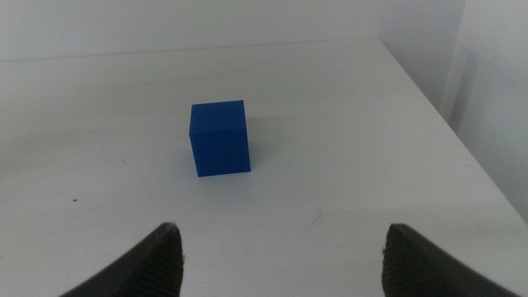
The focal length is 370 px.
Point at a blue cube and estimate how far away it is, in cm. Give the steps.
Location: (219, 138)
Edge pixels: (215, 103), (222, 174)
Size in the image = √((222 - 215)² + (174 - 103)²) = 71 px
Physical size ≈ 6.9 cm
Depth = focal length × physical size / size in the image = 370 × 6.9 / 71 = 36.0 cm
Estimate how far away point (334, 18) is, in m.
0.602
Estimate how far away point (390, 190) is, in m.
0.327
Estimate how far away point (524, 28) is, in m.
0.463
